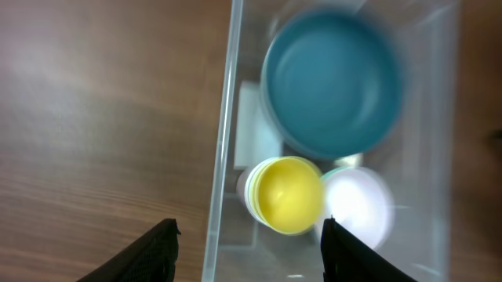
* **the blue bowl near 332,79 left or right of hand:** Right.
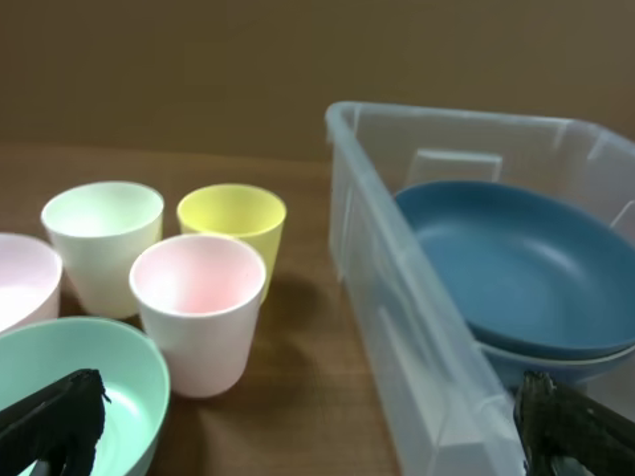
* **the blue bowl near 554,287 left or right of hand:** Right.
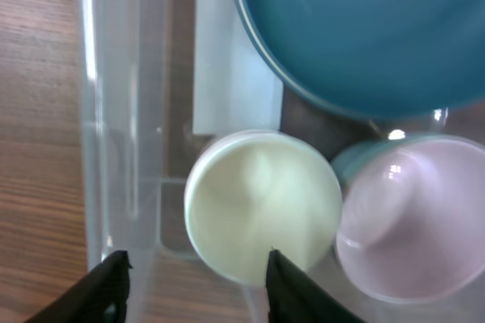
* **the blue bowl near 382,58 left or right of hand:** Right.
